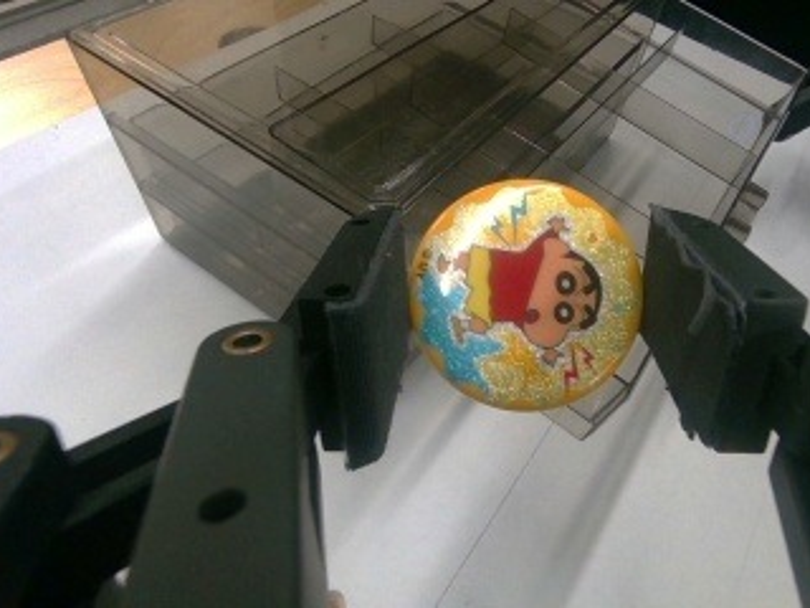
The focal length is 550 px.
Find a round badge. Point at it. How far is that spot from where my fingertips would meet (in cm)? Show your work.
Where the fingertips would meet: pixel (512, 280), depth ≈ 10.8 cm
Round badge: pixel (527, 272), depth ≈ 9.1 cm
Ahead = object depth − fingertip depth = 9.1 − 10.8 = -1.7 cm
Right of the fingertips ≈ 0.2 cm
Down from the fingertips ≈ -0.1 cm
Straight-line distance = √(ahead² + right² + down²) = √((-1.7)² + 0.2² + (-0.1)²) = 1.7 cm
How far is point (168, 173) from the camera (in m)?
0.20
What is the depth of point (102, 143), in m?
0.29
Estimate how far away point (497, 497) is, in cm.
21.5
